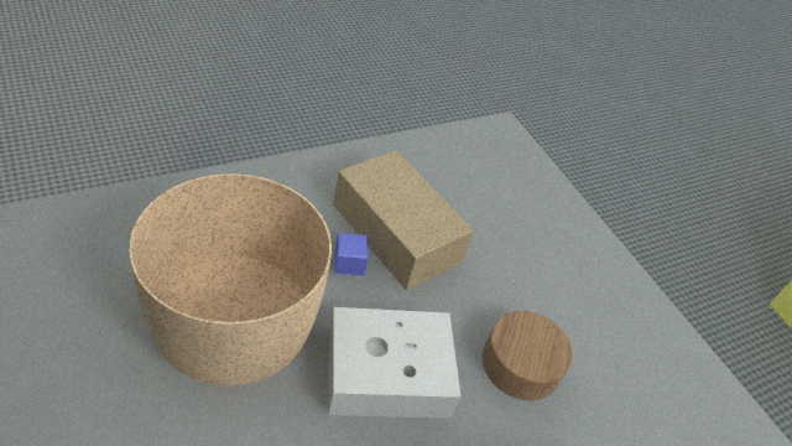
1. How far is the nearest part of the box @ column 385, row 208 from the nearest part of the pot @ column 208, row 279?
Around 7 cm
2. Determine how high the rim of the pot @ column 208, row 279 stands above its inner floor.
Around 8 cm
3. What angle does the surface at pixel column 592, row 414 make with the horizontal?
Around 0°
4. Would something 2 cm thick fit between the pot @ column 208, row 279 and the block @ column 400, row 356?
No
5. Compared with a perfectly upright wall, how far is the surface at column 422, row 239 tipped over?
Around 90°
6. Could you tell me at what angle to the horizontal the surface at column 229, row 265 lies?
Around 0°
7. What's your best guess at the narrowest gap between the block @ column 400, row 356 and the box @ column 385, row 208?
Around 4 cm
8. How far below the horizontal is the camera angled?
Around 46°
